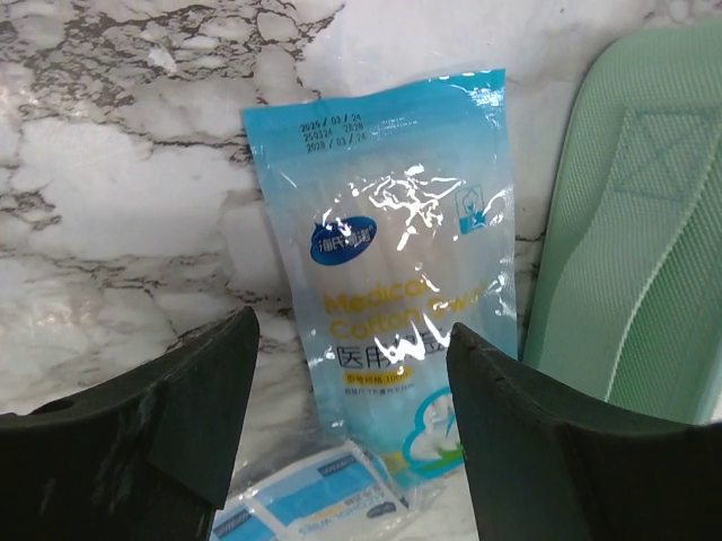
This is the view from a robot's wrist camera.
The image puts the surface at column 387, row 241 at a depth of 16.6 cm.
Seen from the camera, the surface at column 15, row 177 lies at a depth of 12.5 cm.
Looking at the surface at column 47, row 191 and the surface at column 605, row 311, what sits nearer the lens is the surface at column 47, row 191.
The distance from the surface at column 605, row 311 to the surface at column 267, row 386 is 12.8 cm.
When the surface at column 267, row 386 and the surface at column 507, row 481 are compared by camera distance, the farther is the surface at column 267, row 386.
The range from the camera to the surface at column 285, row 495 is 18.6 cm.
